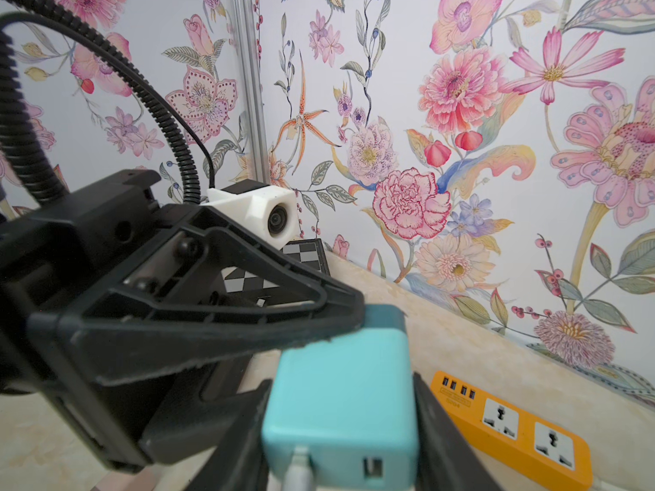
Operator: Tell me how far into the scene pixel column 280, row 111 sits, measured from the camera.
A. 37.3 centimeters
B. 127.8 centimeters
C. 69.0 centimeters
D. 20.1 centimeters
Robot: C
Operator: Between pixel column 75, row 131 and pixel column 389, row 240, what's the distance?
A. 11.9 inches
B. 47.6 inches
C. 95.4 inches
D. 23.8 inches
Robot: D
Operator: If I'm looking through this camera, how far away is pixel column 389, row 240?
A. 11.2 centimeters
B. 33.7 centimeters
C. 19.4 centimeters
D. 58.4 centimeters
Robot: D
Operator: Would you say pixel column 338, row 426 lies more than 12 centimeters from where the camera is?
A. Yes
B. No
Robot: B
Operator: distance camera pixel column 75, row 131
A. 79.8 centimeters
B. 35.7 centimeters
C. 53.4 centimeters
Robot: C
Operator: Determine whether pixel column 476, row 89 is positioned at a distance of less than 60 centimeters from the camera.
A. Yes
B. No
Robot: A
